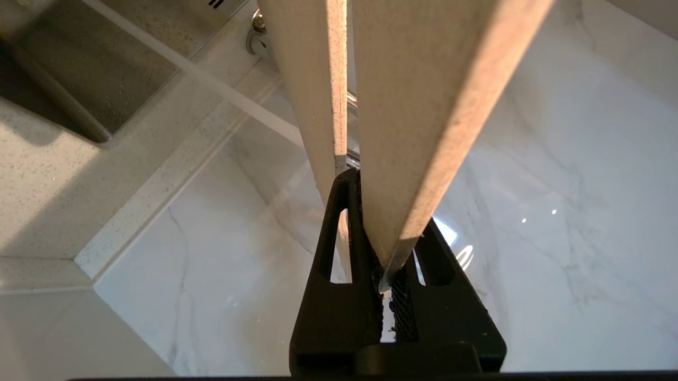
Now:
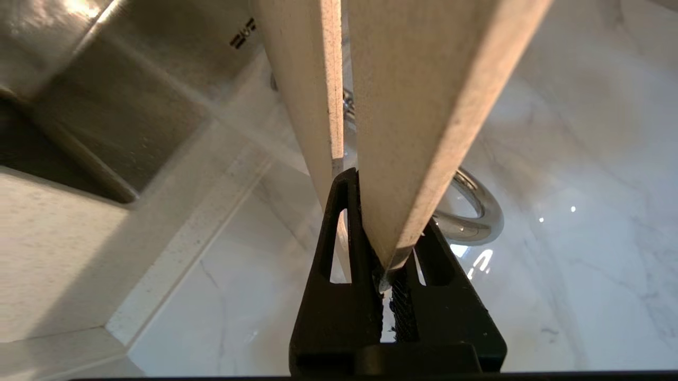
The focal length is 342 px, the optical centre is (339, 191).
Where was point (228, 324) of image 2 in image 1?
[190, 266]
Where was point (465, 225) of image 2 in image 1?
hidden
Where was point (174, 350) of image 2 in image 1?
[137, 286]
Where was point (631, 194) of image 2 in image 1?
[568, 177]
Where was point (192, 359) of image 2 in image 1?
[153, 295]
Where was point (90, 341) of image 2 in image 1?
[58, 269]
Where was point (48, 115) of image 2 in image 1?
[28, 55]
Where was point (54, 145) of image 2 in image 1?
[32, 81]
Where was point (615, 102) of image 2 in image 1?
[565, 93]
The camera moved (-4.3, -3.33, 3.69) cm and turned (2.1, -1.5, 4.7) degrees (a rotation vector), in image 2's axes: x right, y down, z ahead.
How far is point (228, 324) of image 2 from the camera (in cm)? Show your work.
In image 1: (190, 266)
Lens distortion: small
Without the rotation = (190, 266) rotated by (-2.1, 1.5, -4.7) degrees = (206, 290)
Shift in y = 290 − 324 = -34 px
Pixels from centre = 290 − 191 = 99 px
Depth = (focal length × move down − pixels from centre × move ahead) / shift = (342 × (-3.33) − 99 × 3.69) / (-34) = (-1138.86 − 365.31) / (-34) = -1504.17 / (-34) = 44.2 cm
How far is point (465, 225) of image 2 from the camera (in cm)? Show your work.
In image 1: hidden, so can't triangulate
Depth ≈ 28.2 cm
